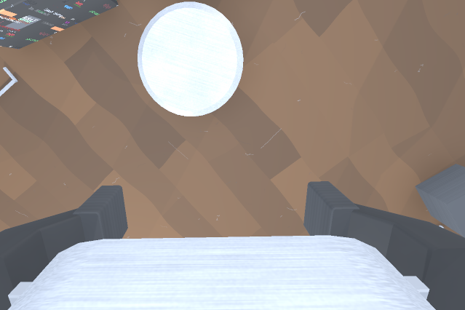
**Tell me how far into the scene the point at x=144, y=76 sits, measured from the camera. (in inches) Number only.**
6.5

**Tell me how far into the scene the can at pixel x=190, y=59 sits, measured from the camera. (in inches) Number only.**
6.3

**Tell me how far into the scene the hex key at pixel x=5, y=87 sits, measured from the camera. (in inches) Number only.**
11.4

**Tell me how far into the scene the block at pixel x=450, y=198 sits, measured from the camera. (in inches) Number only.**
10.4

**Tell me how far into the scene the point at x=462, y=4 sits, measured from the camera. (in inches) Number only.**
9.7

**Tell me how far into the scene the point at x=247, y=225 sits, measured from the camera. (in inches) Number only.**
13.1

